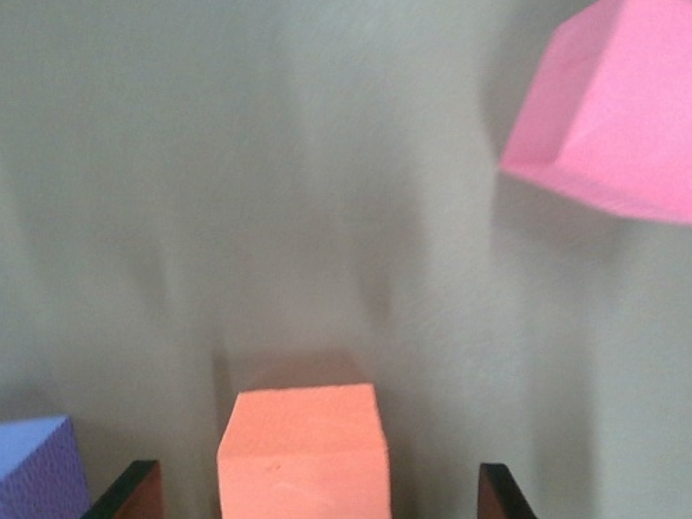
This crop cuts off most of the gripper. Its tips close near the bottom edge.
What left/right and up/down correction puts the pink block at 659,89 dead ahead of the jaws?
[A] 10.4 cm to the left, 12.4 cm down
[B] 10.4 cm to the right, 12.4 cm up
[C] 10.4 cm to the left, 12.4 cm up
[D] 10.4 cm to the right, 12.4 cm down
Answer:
B
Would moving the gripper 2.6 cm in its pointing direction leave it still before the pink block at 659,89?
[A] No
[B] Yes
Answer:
A
